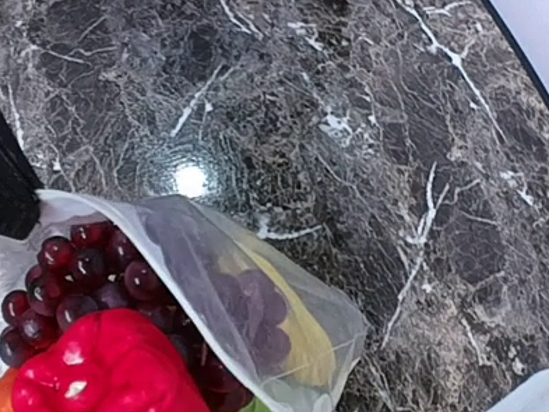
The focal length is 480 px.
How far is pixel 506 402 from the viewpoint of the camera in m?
0.241

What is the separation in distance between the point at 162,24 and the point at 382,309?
1.080ft

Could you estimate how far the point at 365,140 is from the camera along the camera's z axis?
0.411 meters

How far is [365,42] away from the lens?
0.450 meters

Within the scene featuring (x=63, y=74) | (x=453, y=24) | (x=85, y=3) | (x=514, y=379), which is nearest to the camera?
(x=514, y=379)

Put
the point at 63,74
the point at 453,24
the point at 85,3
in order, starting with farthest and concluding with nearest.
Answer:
the point at 453,24 → the point at 85,3 → the point at 63,74

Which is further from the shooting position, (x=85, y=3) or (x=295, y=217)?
(x=85, y=3)

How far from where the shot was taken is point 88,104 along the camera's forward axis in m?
0.397

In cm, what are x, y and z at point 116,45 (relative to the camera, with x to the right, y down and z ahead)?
(-15.1, -15.2, 42.1)

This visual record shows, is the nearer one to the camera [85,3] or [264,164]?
[264,164]

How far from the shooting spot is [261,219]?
37.6 centimetres

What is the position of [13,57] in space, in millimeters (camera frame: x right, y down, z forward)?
(-257, -144, 407)

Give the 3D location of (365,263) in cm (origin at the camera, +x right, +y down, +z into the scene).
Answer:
(7.2, 4.5, 37.2)

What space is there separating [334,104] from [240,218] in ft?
0.449

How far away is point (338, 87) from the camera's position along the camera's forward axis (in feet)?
1.403

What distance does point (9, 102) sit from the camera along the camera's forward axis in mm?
390

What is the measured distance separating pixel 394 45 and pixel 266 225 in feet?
0.760

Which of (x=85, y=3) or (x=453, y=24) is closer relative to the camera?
(x=85, y=3)

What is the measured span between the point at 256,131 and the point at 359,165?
9.2 cm

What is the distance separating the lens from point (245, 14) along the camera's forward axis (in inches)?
17.62

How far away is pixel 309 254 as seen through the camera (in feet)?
1.214

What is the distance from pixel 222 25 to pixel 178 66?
0.209 ft
